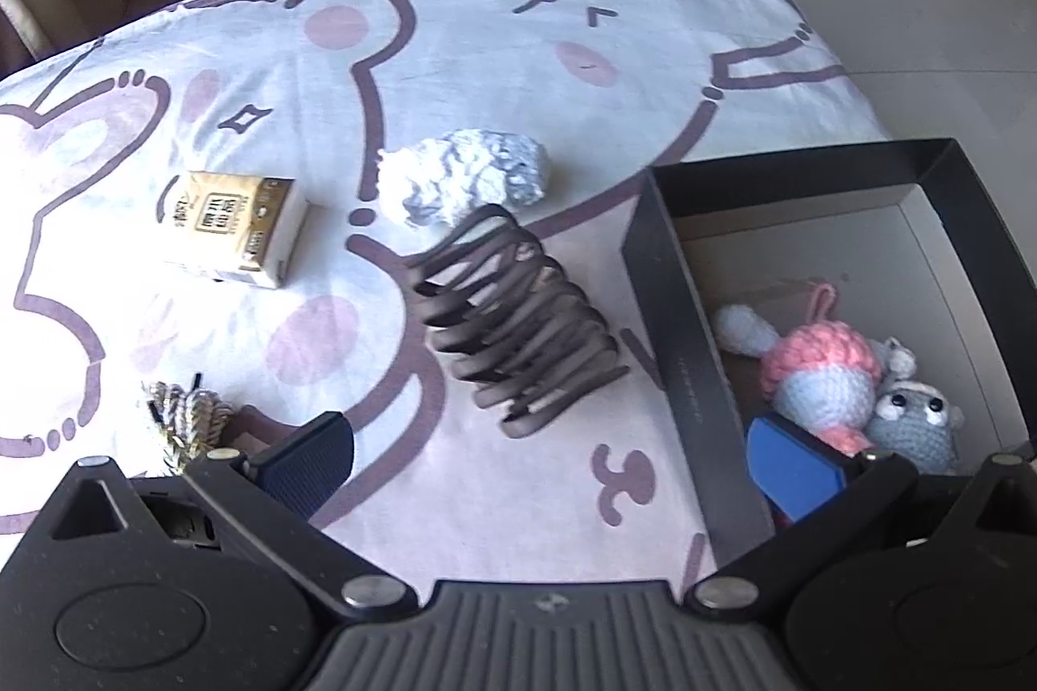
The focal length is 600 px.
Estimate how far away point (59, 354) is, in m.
0.254
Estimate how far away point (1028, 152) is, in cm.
63.3
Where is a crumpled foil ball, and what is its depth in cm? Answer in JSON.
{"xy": [465, 175], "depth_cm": 27.1}
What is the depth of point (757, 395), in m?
0.270
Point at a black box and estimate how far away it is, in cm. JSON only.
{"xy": [992, 269], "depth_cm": 26.2}
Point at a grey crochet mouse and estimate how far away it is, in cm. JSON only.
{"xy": [914, 415], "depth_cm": 21.9}
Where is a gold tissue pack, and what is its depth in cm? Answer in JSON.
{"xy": [234, 228], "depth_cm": 26.6}
